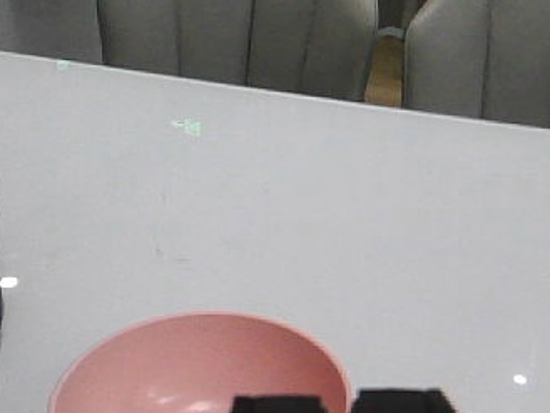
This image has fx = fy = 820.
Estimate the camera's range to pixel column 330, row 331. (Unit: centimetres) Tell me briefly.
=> It's about 52.4cm away.
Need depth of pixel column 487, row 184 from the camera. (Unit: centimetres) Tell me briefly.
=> Looks like 73.7cm.
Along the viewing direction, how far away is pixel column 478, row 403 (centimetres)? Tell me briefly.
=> Pixel column 478, row 403 sits about 46.4cm away.
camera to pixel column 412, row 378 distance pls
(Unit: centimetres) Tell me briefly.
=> Roughly 48.4cm.
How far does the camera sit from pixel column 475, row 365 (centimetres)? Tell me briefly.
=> Depth: 49.6cm.
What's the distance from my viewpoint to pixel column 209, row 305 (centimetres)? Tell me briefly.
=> Pixel column 209, row 305 sits about 54.8cm away.
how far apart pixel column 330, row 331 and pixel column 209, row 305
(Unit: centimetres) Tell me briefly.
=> The distance is about 8.4cm.
